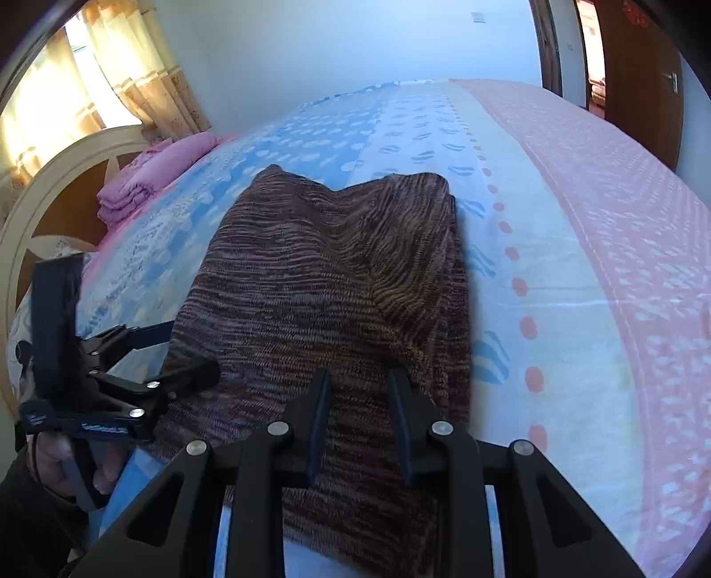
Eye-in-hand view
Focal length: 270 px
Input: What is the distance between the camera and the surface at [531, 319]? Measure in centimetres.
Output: 13.6 cm.
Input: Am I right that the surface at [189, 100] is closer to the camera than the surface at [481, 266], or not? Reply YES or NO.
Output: NO.
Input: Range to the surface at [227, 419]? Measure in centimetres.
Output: 14.0 cm.
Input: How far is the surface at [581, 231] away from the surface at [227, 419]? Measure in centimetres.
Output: 29.4 cm.
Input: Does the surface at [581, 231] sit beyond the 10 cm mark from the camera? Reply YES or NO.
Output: YES.
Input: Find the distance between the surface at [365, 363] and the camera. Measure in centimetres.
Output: 13.3 cm.
